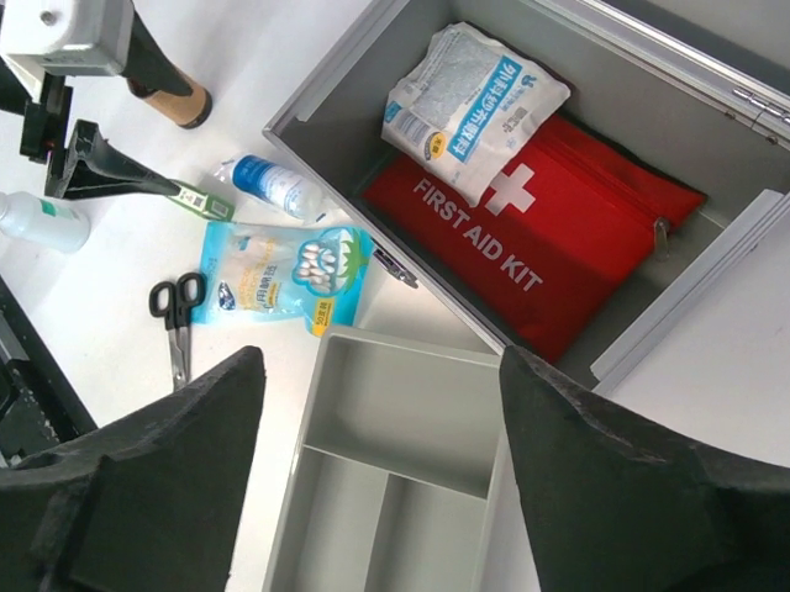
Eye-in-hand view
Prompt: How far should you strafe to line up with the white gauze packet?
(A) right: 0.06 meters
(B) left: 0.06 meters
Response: A

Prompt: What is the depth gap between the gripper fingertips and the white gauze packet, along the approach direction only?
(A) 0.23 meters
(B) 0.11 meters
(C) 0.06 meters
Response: A

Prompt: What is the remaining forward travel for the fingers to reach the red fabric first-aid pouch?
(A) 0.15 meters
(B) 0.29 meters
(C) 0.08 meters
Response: A

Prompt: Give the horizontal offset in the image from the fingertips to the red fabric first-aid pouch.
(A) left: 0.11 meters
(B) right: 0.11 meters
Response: B

